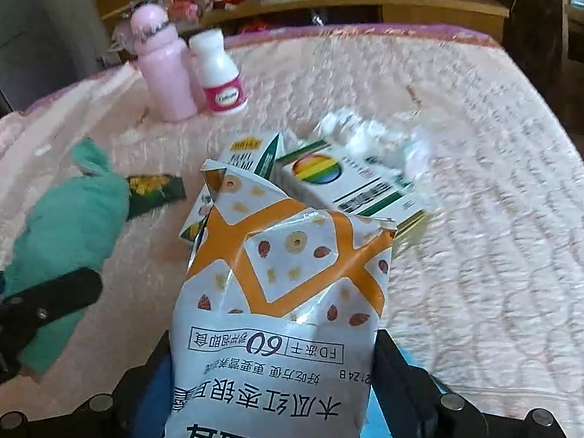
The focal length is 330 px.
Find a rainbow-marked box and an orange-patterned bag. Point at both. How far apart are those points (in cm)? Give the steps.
Rainbow-marked box: pixel (319, 175), depth ≈ 21.1 cm
Orange-patterned bag: pixel (280, 306), depth ≈ 10.7 cm
Gap across the image ≈ 7.3 cm
Depth gap = 21.1 − 10.7 = 10.4 cm
Distance = √(gap across the image² + depth gap²) = √(7.3² + 10.4²) = 12.7 cm
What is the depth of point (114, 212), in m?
0.153
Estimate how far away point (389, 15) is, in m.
0.993
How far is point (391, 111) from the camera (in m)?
0.324
